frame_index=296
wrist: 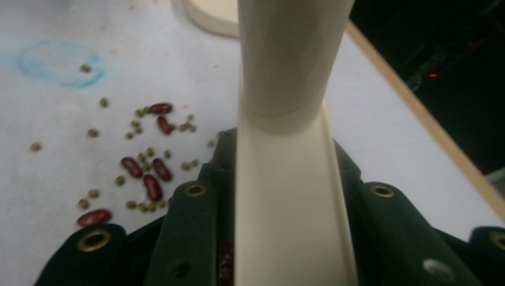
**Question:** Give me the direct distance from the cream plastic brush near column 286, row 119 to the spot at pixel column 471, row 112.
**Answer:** 179.2 centimeters.

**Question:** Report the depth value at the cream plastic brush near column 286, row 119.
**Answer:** 8.9 centimeters.

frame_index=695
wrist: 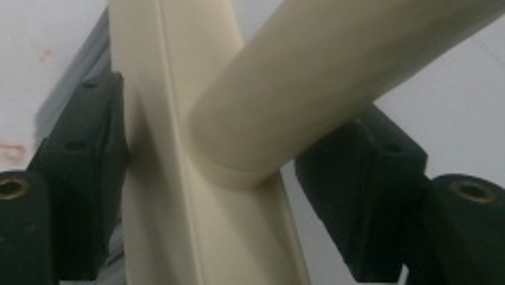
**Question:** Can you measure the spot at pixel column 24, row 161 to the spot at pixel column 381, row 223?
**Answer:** 13.7 centimeters.

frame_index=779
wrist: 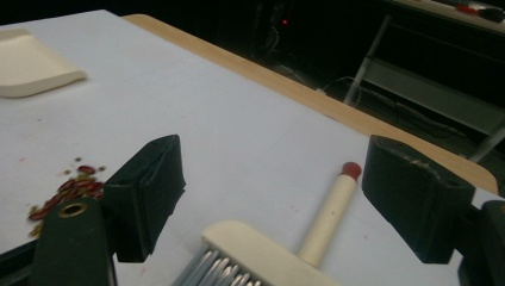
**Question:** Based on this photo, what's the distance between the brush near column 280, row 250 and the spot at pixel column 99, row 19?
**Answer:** 57.5 centimeters.

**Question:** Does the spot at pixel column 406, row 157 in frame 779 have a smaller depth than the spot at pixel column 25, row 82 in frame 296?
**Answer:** Yes.

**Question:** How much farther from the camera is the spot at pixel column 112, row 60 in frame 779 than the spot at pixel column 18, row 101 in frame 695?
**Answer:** 24.5 centimeters.

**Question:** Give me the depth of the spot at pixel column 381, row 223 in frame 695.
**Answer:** 8.0 centimeters.

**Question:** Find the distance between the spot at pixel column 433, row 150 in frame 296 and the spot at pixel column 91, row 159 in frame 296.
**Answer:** 35.7 centimeters.

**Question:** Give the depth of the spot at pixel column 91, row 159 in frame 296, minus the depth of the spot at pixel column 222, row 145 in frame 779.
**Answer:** -16.7 centimeters.

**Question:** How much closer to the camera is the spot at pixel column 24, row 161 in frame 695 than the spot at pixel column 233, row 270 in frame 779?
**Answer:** 2.6 centimeters.

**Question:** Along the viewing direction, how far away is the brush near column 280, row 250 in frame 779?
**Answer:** 20.7 centimeters.

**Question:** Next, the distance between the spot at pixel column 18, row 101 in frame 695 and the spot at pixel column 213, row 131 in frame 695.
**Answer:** 12.6 centimeters.

